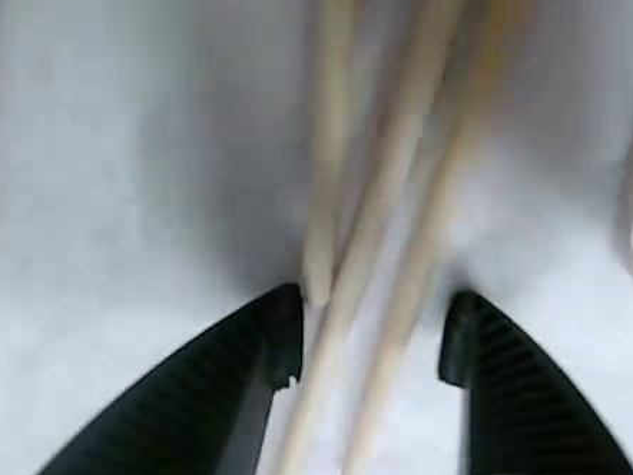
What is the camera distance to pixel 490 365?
0.10 meters

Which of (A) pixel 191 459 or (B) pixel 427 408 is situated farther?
(B) pixel 427 408

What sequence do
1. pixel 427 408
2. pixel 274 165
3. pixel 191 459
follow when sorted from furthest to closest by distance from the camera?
pixel 427 408 → pixel 274 165 → pixel 191 459

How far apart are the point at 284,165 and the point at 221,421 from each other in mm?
42

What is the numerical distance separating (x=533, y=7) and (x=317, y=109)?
0.04 metres

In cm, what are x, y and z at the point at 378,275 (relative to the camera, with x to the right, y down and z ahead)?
(1.1, 0.7, 11.8)

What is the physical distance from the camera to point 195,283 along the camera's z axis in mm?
120

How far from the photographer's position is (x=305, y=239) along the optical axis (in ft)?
0.37

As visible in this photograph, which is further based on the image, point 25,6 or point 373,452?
point 373,452

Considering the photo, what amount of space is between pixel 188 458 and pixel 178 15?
0.06 m

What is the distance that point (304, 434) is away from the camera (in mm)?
133

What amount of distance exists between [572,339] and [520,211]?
0.03m

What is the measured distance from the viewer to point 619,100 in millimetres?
102

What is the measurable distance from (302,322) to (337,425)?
28 millimetres

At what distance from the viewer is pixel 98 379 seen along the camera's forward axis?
0.426 feet

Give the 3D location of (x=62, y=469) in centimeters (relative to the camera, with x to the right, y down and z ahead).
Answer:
(-3.3, 3.0, 8.7)

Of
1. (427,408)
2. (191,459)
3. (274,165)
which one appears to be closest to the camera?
(191,459)

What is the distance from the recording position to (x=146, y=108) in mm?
105

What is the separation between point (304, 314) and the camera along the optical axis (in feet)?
0.40

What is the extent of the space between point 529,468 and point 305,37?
7.0cm

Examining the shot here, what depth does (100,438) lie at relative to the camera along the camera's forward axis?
9.2cm

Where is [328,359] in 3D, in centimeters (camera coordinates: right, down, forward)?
(0.2, 2.4, 12.5)
